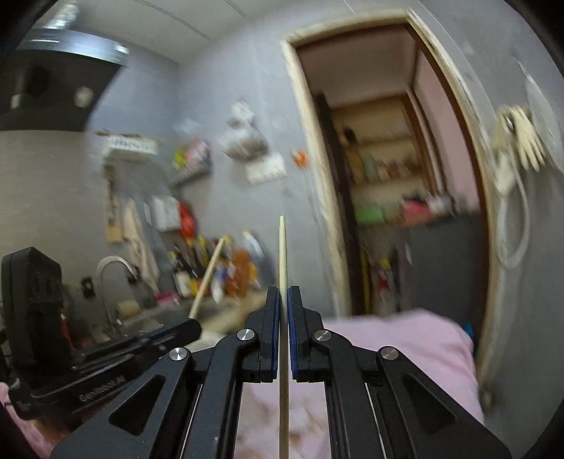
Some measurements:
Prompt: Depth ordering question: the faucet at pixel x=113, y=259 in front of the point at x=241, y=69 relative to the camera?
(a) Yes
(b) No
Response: (a) Yes

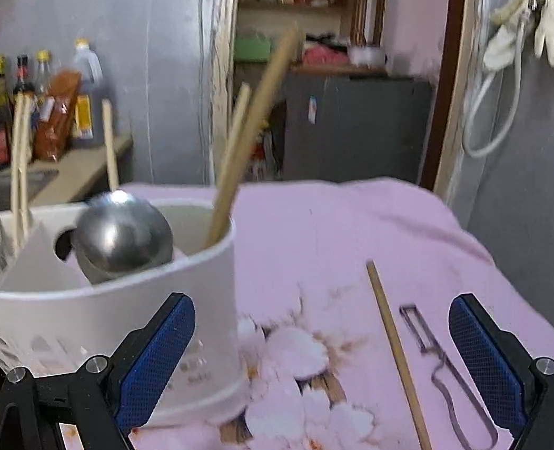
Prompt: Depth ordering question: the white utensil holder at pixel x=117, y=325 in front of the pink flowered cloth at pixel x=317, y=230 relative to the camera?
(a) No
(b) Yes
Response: (b) Yes

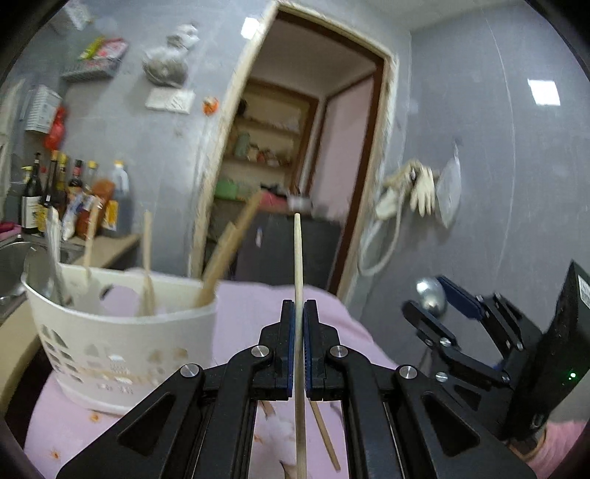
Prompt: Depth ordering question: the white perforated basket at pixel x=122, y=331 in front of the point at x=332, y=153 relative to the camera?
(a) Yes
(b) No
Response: (a) Yes

